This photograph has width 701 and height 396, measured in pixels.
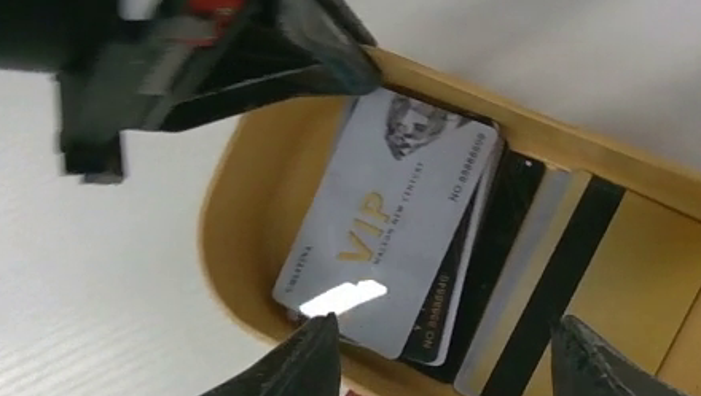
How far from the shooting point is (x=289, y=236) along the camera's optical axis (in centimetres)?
26.1

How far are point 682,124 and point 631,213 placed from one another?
37 millimetres

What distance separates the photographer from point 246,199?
0.253 meters

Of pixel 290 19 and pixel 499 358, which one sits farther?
pixel 499 358

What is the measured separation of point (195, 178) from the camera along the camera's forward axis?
0.975ft

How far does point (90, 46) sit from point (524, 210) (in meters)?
0.146

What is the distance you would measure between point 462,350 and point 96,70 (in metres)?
0.144

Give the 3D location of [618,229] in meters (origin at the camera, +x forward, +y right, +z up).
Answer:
(0.220, 0.090, -0.010)

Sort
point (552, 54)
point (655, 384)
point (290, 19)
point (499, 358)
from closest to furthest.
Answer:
point (655, 384), point (290, 19), point (499, 358), point (552, 54)

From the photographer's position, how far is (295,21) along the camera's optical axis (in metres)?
0.184

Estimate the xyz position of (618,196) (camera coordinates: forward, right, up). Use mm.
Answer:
(221, 90, 1)

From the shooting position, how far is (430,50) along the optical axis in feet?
0.874

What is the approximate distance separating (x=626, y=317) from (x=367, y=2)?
15.8 centimetres

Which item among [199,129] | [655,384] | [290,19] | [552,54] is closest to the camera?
[655,384]

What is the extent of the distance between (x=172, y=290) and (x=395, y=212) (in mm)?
109

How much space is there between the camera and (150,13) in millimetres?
127

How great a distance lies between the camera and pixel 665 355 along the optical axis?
0.208m

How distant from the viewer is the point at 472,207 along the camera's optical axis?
0.746 feet

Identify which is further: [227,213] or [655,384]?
[227,213]

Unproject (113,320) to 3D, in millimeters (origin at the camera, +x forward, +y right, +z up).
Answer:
(300, -97, -52)

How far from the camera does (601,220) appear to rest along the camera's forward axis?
0.222 metres

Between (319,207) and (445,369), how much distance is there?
7.3cm
